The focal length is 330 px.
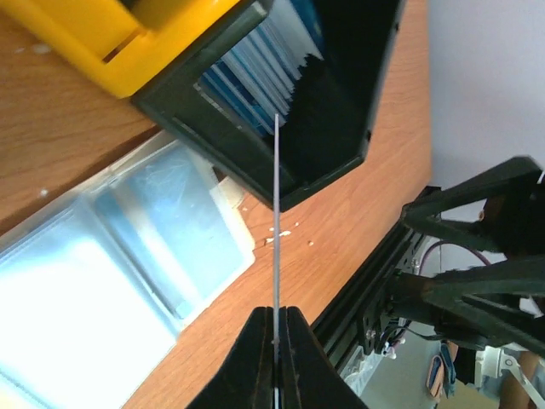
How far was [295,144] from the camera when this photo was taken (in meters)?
0.228

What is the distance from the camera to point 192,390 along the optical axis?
0.212 meters

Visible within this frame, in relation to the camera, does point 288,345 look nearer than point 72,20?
Yes

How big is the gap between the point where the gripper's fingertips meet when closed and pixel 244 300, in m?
0.156

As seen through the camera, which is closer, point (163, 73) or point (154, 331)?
point (163, 73)

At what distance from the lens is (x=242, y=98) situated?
0.676ft

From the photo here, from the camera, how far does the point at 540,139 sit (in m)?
0.555

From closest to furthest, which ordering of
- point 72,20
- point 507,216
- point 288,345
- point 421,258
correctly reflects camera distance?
point 288,345
point 72,20
point 507,216
point 421,258

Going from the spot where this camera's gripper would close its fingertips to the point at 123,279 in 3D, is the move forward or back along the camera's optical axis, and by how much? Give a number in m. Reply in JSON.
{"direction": "forward", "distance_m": 0.071}

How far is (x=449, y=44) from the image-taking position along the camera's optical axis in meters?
0.580

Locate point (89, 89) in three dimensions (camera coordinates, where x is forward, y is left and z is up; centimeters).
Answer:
(15.3, 8.3, 5.4)

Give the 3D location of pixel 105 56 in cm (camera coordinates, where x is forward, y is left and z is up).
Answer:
(12.4, 6.2, 5.6)

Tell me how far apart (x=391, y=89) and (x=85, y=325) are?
435mm

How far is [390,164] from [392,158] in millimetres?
14

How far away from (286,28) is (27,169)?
174 millimetres

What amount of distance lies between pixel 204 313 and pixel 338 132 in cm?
14.6

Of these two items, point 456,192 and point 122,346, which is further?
point 456,192

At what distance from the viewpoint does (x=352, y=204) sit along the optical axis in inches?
14.75

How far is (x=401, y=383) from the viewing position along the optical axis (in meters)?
0.571

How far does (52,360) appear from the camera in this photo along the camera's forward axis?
146mm

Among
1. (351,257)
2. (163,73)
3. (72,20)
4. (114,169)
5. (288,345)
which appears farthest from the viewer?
(351,257)

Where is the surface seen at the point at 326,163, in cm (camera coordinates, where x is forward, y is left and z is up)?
(20.9, -3.6, 2.6)

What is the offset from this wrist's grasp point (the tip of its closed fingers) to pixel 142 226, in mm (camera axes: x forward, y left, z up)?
(73, 65, 24)

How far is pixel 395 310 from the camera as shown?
45.1cm

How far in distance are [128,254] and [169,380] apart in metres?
0.087

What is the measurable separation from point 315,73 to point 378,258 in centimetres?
28.3

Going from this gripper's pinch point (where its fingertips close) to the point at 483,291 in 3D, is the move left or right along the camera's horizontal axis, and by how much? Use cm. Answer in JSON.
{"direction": "right", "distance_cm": 9.9}
